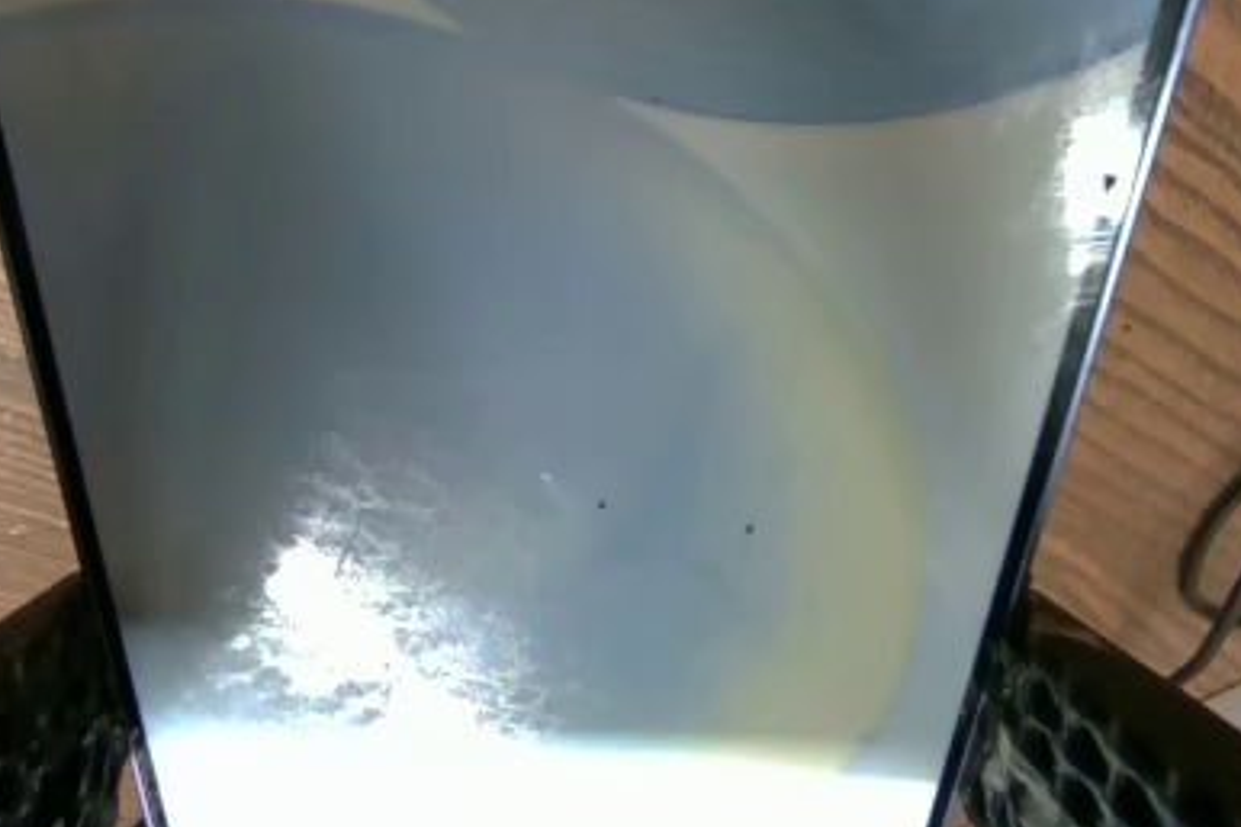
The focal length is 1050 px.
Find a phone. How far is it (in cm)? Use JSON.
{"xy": [570, 53], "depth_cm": 6.4}
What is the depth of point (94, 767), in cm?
8.4
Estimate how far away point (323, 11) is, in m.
0.063
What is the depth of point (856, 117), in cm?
6.5
